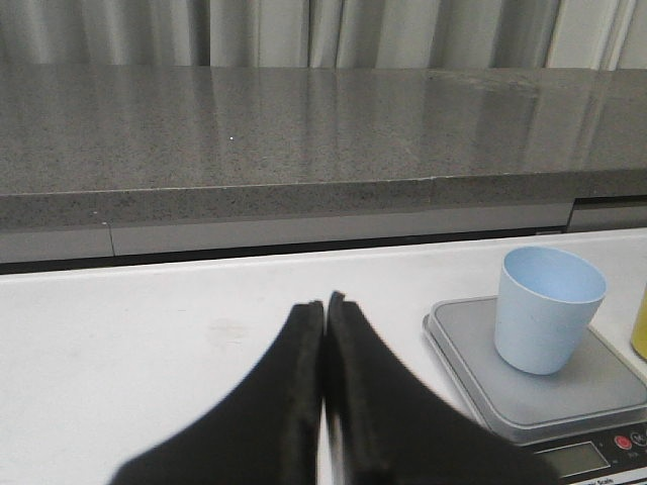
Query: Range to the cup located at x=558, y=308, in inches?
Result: 14.0 in
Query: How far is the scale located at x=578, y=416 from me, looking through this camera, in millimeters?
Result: 366 mm
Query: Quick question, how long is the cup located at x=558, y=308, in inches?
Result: 4.0 in
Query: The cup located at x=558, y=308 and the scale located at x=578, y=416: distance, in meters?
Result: 0.084 m
